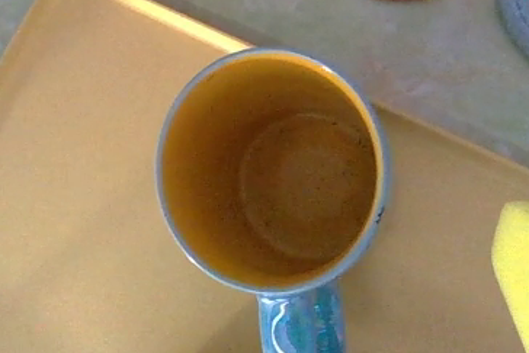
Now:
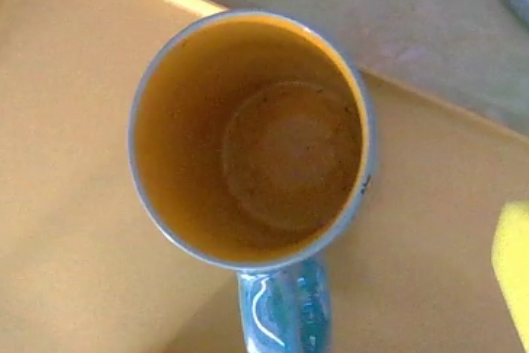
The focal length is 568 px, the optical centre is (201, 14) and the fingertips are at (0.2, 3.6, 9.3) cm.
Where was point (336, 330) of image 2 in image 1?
out of view
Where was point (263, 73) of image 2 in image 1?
[282, 106]
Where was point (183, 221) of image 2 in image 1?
[206, 246]
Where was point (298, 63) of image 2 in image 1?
[315, 97]
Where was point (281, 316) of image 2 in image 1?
[299, 341]
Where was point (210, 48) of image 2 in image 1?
[233, 83]
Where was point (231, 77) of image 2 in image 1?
[251, 110]
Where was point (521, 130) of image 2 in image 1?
out of view
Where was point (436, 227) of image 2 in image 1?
[448, 259]
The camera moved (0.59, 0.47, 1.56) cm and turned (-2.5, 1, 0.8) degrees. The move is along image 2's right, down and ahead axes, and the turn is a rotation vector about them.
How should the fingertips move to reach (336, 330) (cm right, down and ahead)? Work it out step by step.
Match in image 1: out of view, so can't triangulate
Estimated depth ≈ 26.1 cm
Right of the camera ≈ 6.3 cm
Down from the camera ≈ 14.7 cm
Offset = (right, down, depth) - fingertips = (6.3, 14.7, 26.1) - (0.2, 3.6, 9.3) = (6.1, 11.1, 16.8) cm
Would closing now pinch that exact spot? no
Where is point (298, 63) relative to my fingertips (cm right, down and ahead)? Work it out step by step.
Match in image 1: (315, 97)
Lens distortion: small
Without the rotation = (315, 97) rotated by (2.5, -1, -0.8) degrees = (305, 70)
Parallax in x = 305 - 298 = 7 px, too small to triangulate
Estimated depth ≈ 25.2 cm
Right of the camera = (x - centre x) · depth / focal length = (298 - 201) · 25.2 / 568 = 4.3 cm
Down from the camera = (y - centre y) · depth / focal length = (63 - 14) · 25.2 / 568 = 2.2 cm
Offset = (right, down, depth) - fingertips = (4.3, 2.2, 25.2) - (0.2, 3.6, 9.3) = (4.1, -1.4, 15.9) cm
Would closing now pinch that exact spot? no
